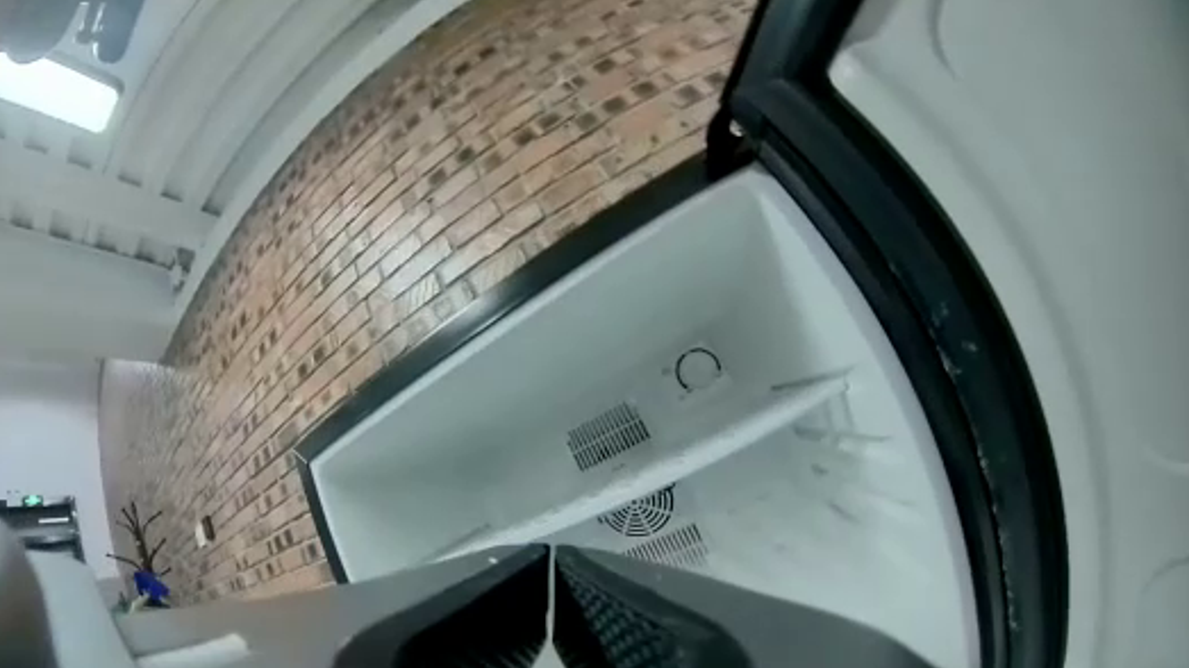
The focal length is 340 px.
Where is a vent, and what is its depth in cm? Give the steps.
Position in the image: (621, 428)
Endpoints: (570, 453), (639, 419)
Apparent size = √((639 − 570)² + (453 − 419)²) = 77 px
Actual size ≈ 8.7 cm
Distance from the camera = focal length × actual size ÷ apparent size = 340 × 8.7 ÷ 77 = 38.4 cm
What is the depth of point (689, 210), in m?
0.158
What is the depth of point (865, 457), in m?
0.164
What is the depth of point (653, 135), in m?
0.528
